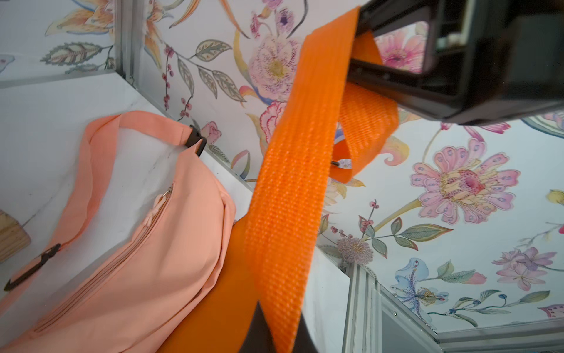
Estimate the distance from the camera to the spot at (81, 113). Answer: around 0.350 meters
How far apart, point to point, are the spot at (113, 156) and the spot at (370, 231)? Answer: around 0.521 meters
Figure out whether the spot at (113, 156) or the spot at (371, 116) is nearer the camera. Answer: the spot at (371, 116)
